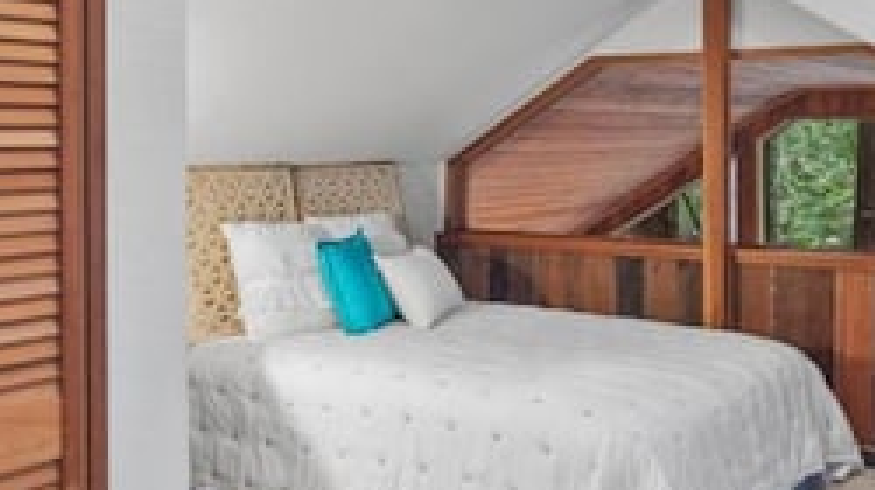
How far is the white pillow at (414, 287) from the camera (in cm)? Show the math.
Edges: (407, 248), (439, 322)
Actual size ≈ 29.9 cm
Size in pixels = √((439 - 407)² + (322 - 248)²) = 81 px
Focal length ≈ 1120 px
Distance from the camera = focal length × actual size / size in pixels = 1120 × 29.9 / 81 = 413.4 cm
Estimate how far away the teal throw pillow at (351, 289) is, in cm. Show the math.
Edges: (336, 236), (373, 331)
Actual size ≈ 36.7 cm
Size in pixels = √((373 - 336)² + (331 - 236)²) = 102 px
Distance from the camera = focal length × actual size / size in pixels = 1120 × 36.7 / 102 = 403.0 cm
